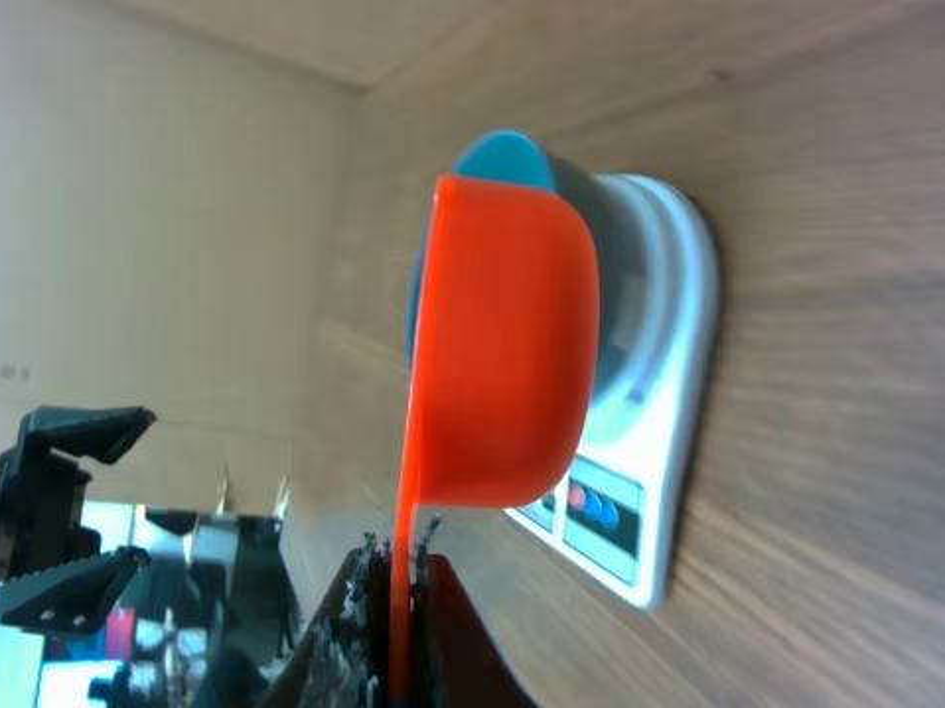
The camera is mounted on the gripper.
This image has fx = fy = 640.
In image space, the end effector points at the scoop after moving up.
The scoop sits 10.1 centimetres from the camera.
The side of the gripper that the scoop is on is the right.
